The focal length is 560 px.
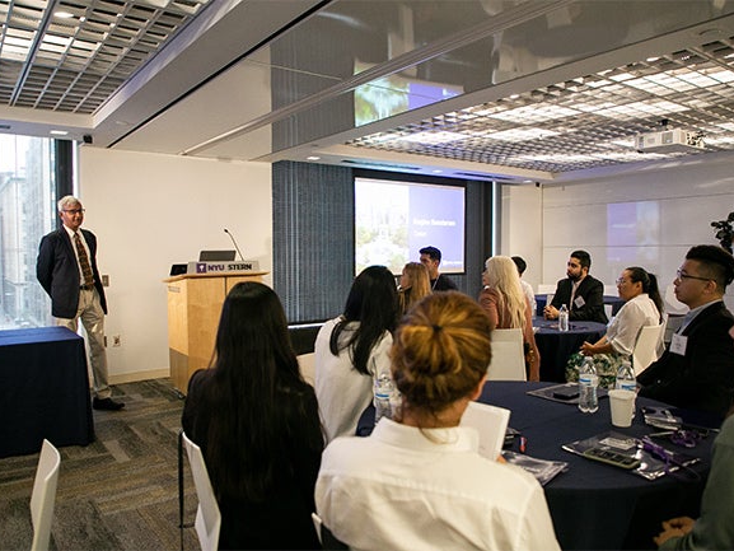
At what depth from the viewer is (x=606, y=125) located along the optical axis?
5.84 metres

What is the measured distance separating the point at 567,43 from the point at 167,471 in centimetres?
356

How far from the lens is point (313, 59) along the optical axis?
11.3ft

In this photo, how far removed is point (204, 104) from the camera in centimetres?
445

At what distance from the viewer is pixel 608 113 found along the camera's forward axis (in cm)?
535

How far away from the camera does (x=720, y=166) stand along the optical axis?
7.74 m

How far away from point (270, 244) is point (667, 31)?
5186 mm

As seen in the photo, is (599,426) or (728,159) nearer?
(599,426)

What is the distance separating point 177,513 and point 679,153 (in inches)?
293

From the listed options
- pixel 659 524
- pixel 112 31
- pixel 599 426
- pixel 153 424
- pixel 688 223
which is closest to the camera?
pixel 659 524

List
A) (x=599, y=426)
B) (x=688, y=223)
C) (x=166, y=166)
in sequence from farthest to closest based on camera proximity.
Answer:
1. (x=688, y=223)
2. (x=166, y=166)
3. (x=599, y=426)

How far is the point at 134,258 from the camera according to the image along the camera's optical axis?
20.5 ft

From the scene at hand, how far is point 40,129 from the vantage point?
5.31 metres

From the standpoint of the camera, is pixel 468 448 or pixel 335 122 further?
pixel 335 122

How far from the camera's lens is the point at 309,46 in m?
3.24

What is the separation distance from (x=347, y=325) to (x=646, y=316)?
2.63 m

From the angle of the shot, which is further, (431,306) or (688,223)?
(688,223)

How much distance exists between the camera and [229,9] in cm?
277

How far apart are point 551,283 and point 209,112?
7.08m

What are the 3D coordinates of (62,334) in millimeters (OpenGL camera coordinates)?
(-2184, -420, -3986)

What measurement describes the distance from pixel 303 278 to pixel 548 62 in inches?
192

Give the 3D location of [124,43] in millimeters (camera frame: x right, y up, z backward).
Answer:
(-1555, 1481, -3557)

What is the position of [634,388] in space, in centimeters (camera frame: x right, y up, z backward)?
(105, -45, -223)
